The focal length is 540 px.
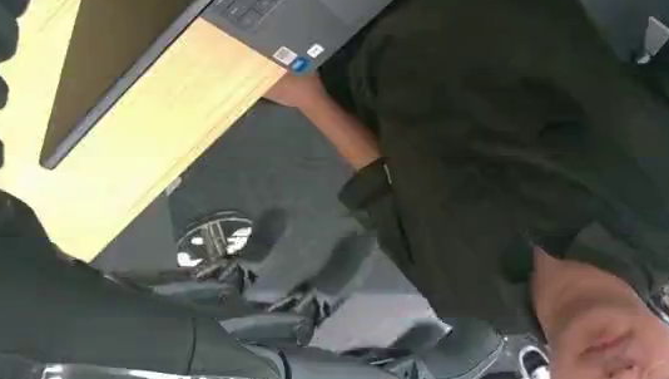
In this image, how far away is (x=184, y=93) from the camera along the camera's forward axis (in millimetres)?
575

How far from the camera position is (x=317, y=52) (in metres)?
0.584

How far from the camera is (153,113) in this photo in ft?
1.897

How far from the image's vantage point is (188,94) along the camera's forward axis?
1.900ft

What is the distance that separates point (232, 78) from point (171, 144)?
11.0 cm

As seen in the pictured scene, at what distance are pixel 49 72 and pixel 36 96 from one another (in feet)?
0.095

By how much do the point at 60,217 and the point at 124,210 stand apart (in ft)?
0.232

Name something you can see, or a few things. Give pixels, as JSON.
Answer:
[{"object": "dark shirt", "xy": [538, 134]}]

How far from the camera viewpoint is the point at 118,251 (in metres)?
1.581

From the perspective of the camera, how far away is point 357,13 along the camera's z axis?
558 mm

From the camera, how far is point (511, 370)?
313.7 centimetres

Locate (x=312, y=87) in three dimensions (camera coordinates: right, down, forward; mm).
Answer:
(-30, -148, 793)

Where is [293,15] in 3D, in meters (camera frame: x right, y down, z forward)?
(-0.038, -0.167, 0.528)

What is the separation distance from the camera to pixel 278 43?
0.554 m
